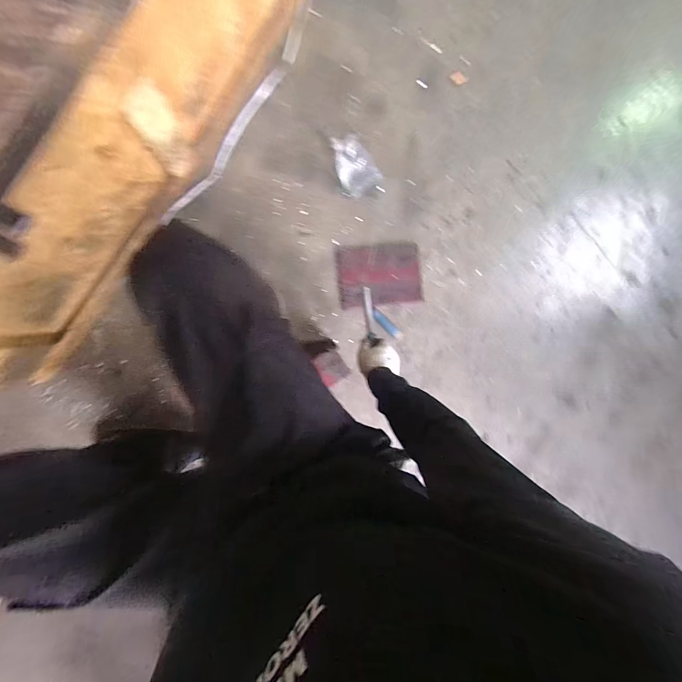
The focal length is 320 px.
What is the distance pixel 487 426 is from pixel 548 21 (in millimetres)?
1134

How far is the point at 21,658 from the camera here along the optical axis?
764 millimetres

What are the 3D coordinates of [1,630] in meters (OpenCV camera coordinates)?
(-0.796, 0.678, 0.759)

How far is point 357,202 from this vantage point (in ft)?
2.672

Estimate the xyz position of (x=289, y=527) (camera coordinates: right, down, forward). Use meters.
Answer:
(-0.056, 0.203, 0.352)

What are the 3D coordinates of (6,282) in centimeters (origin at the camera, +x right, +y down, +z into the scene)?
(-48.5, -8.5, 47.0)

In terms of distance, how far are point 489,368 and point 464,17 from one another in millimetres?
926

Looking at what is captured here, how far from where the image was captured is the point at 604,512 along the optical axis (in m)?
0.901

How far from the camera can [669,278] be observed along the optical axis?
885mm

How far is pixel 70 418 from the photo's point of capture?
75.1 cm

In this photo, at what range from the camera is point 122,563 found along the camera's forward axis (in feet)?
1.351

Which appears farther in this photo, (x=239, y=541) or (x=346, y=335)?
(x=346, y=335)

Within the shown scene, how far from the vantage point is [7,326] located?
1.737 ft

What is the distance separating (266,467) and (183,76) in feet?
2.123

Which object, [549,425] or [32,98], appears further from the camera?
[549,425]

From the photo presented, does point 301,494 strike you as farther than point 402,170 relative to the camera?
No

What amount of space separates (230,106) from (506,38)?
2.490ft

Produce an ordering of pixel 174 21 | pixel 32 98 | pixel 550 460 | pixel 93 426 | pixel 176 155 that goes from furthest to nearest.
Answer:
1. pixel 550 460
2. pixel 93 426
3. pixel 176 155
4. pixel 174 21
5. pixel 32 98

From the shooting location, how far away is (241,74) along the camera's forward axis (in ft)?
2.291

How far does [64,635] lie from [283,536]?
0.910m

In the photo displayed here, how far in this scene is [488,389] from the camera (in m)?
0.915

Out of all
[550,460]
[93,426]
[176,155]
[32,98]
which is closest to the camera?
[32,98]

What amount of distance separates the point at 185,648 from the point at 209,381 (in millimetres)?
254
